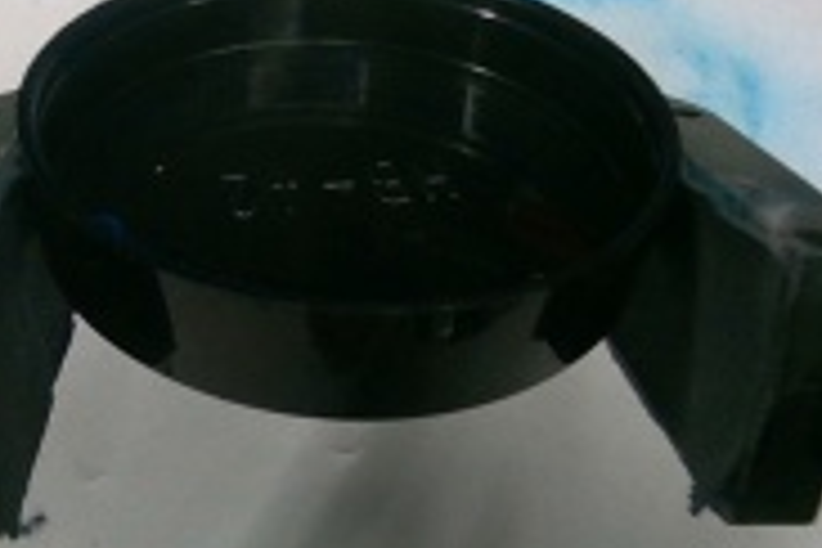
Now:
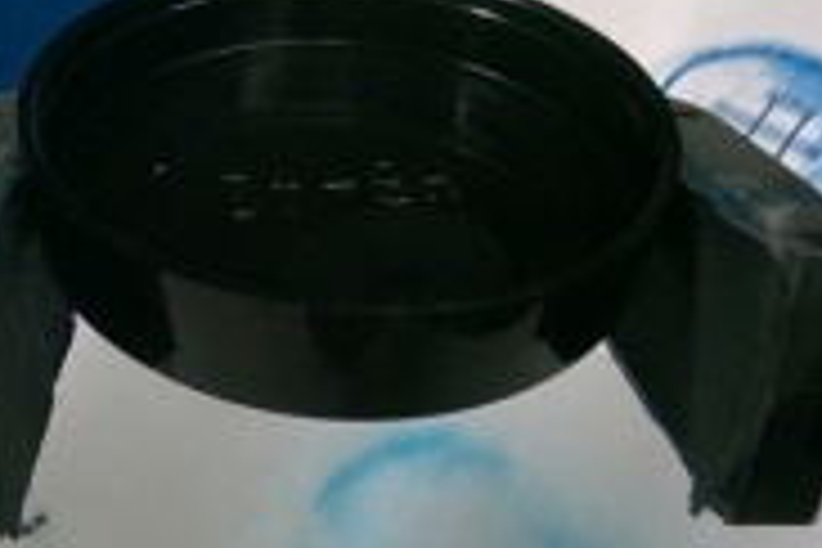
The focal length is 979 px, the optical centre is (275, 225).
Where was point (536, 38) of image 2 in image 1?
on the gripper
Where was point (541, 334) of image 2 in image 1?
on the gripper
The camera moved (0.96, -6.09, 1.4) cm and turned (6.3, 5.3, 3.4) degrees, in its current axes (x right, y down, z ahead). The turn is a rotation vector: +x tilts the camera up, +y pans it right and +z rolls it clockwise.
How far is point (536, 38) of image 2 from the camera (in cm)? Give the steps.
Match in image 1: it moves with the camera, so can't triangulate
Depth by eye ~ 8.1 cm
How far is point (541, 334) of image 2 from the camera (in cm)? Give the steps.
Match in image 1: it moves with the camera, so can't triangulate
Depth by eye ~ 6.1 cm
